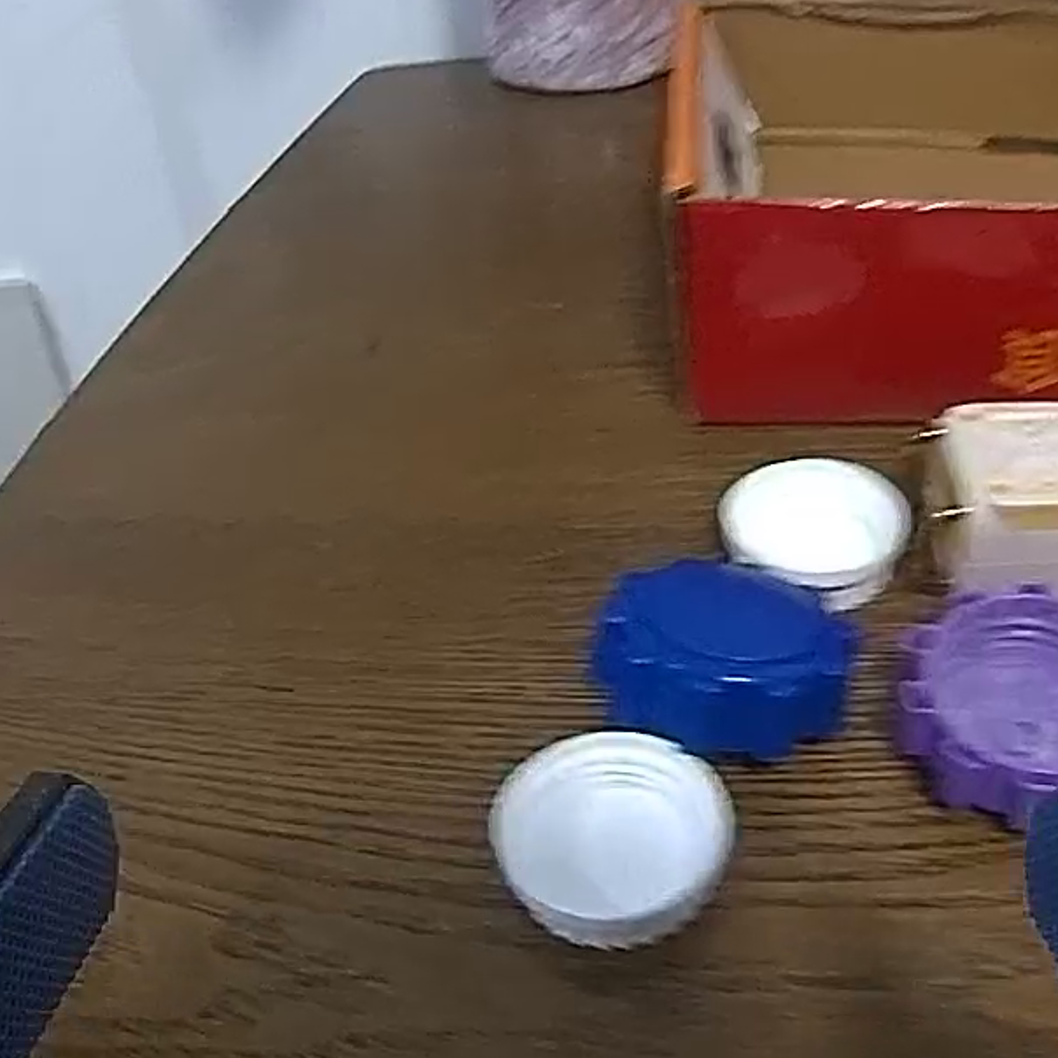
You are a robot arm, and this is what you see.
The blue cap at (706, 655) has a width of 5.0 centimetres.
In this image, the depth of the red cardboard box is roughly 25.1 centimetres.
